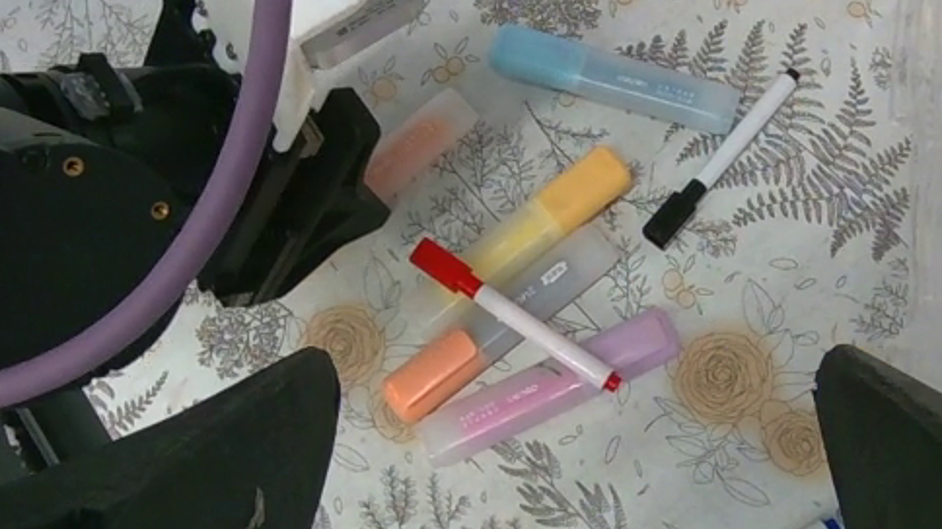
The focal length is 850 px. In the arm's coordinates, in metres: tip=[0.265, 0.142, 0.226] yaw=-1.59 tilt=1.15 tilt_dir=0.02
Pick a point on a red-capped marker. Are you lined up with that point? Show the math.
Red-capped marker: at (442, 267)
Spot straight below the gripper: (627, 444)
Offset right in the picture ≈ -0.076 m
Offset up in the picture ≈ 0.073 m
Picture right, in the arm's axes = (cos(yaw), sin(yaw)) = (cos(-1.59), sin(-1.59)) = (-0.019, -1.000)
Picture up, in the arm's axes = (-sin(yaw), cos(yaw)) = (1.000, -0.019)
Move = offset right · picture right + offset up · picture up = -0.076 · (-0.019, -1.000) + 0.073 · (1.000, -0.019) = (0.074, 0.075) m
Target = tip + move = (0.265, 0.142) + (0.074, 0.075) = (0.339, 0.217) m
Distance to move = √(0.074² + 0.075²) = 0.105 m
Lined up (within 0.02 m)? 0.105 ≥ 0.02, so no
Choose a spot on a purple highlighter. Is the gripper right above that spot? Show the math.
Purple highlighter: at (489, 417)
Spot straight below the gripper: (627, 444)
Offset right in the picture ≈ -0.057 m
Offset up in the picture ≈ 0.011 m
Picture right, in the arm's axes = (cos(yaw), sin(yaw)) = (cos(-1.59), sin(-1.59)) = (-0.019, -1.000)
Picture up, in the arm's axes = (-sin(yaw), cos(yaw)) = (1.000, -0.019)
Move = offset right · picture right + offset up · picture up = -0.057 · (-0.019, -1.000) + 0.011 · (1.000, -0.019) = (0.012, 0.057) m
Target = tip + move = (0.265, 0.142) + (0.012, 0.057) = (0.277, 0.199) m
Distance to move = √(0.012² + 0.057²) = 0.058 m
Lined up (within 0.02 m)? 0.058 ≥ 0.02, so no
